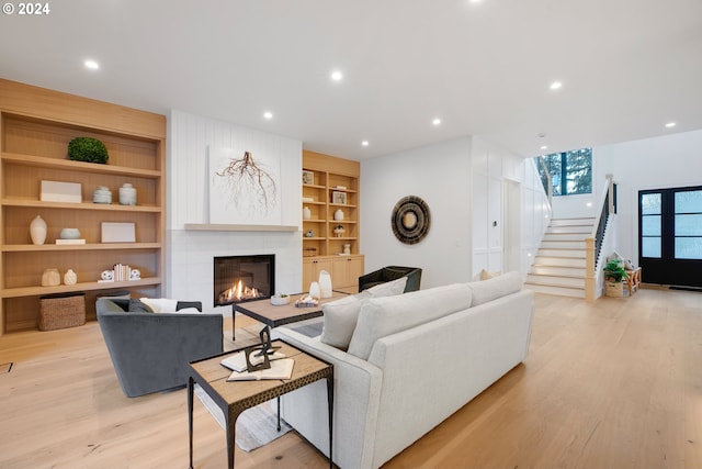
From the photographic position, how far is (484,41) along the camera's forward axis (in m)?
2.72

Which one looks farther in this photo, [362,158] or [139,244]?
[362,158]

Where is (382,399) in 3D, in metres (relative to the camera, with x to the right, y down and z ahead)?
(0.16, 0.83, 1.59)

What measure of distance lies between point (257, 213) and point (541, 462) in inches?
173

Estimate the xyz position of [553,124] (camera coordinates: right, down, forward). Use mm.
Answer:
(3089, -1674, 4836)

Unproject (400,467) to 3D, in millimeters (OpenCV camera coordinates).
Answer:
(269, 1255, 1710)

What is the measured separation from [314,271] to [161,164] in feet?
10.3

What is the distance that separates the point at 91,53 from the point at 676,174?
34.5ft

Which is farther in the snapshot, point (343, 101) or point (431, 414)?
point (343, 101)

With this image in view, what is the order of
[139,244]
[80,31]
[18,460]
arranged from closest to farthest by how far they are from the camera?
[18,460], [80,31], [139,244]

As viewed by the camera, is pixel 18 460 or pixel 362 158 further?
pixel 362 158

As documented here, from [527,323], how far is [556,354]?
700mm

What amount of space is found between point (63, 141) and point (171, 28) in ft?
9.07

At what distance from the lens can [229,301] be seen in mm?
4887

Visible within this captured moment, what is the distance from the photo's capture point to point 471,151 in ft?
17.6

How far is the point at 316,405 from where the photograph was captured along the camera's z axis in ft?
5.87

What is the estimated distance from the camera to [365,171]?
23.4 feet

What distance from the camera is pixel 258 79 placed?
135 inches

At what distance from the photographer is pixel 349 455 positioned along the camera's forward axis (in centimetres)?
160

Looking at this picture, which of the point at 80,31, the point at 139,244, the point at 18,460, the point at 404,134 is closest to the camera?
the point at 18,460

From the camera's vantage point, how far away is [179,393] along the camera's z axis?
2.51 metres

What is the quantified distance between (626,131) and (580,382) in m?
4.54

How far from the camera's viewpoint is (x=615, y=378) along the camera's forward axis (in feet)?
9.02
